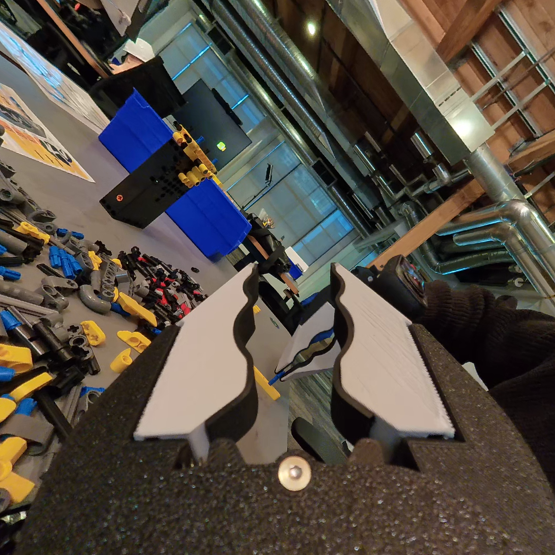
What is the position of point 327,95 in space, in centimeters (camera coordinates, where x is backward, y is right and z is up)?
(-443.1, 79.5, 275.3)

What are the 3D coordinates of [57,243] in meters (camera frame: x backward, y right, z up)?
(-0.200, -0.145, 0.021)

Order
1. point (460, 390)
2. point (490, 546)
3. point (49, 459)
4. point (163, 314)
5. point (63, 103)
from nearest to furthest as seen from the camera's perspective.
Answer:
1. point (490, 546)
2. point (460, 390)
3. point (49, 459)
4. point (163, 314)
5. point (63, 103)

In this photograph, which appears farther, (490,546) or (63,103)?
(63,103)

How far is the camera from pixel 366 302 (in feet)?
0.335

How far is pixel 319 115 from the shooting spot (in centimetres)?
468.6

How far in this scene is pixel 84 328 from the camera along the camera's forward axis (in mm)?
163

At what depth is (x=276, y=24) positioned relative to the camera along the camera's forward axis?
436.0cm

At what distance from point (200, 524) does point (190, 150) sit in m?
0.333

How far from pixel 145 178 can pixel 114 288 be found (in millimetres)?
163

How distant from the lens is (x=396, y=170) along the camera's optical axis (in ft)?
13.763

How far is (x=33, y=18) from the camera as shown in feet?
14.278

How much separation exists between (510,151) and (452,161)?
0.805m

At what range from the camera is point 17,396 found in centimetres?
10.8

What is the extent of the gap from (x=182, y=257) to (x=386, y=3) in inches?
119.20

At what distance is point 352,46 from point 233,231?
425.3cm

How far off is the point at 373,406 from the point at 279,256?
67.79 inches

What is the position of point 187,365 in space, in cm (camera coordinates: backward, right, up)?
(-7.9, -2.5, -2.5)

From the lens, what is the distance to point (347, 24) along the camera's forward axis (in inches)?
102.70

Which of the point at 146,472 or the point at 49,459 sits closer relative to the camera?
the point at 146,472

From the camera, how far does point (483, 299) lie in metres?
0.397

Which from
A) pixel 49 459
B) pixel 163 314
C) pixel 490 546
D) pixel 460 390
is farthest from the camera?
pixel 163 314

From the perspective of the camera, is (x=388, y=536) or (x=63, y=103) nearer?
(x=388, y=536)
